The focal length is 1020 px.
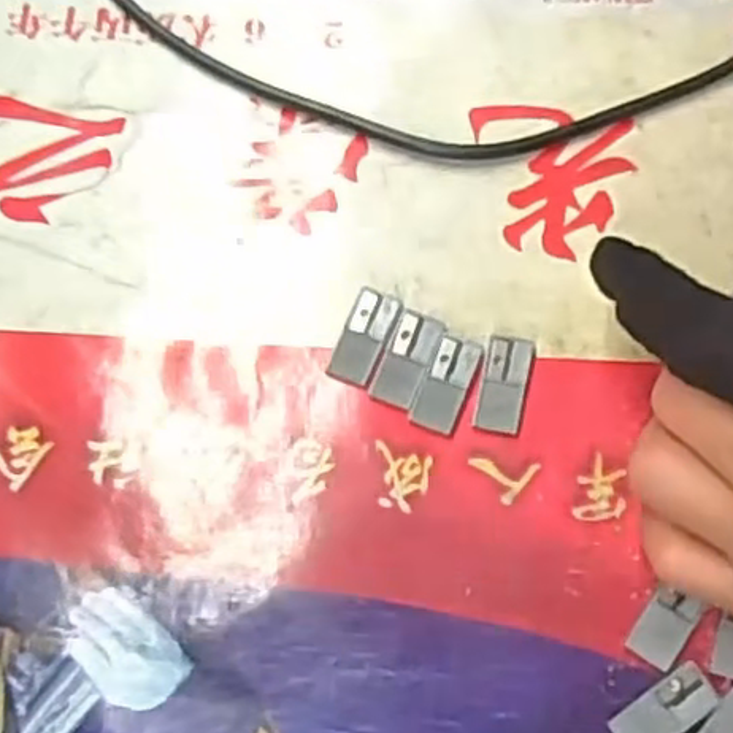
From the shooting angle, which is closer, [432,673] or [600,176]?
[432,673]

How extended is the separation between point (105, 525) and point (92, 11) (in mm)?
168

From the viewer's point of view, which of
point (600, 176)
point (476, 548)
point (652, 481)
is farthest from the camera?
point (600, 176)

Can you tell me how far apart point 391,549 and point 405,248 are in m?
0.090

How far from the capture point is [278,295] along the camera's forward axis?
1.005ft

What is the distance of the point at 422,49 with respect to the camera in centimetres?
32.5

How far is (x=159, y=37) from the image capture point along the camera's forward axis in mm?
334

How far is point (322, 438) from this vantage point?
293 millimetres

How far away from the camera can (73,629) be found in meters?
0.282

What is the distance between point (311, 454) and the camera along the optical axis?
29.2cm

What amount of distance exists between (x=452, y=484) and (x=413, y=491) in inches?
0.45

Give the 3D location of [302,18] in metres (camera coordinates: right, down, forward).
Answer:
(-0.020, -0.112, 0.332)

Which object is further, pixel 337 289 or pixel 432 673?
pixel 337 289

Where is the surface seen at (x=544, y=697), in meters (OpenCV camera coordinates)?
(0.048, 0.088, 0.268)

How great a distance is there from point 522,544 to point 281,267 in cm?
10.9

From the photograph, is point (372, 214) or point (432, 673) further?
point (372, 214)

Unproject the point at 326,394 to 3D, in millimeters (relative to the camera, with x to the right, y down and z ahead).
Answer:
(-12, 8, 297)

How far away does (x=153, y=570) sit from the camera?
285mm

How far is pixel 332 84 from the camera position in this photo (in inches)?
12.65

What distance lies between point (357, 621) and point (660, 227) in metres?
0.147

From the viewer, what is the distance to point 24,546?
11.37 inches

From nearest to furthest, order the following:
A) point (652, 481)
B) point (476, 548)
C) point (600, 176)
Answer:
point (652, 481) < point (476, 548) < point (600, 176)

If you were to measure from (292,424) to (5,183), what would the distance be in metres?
0.119
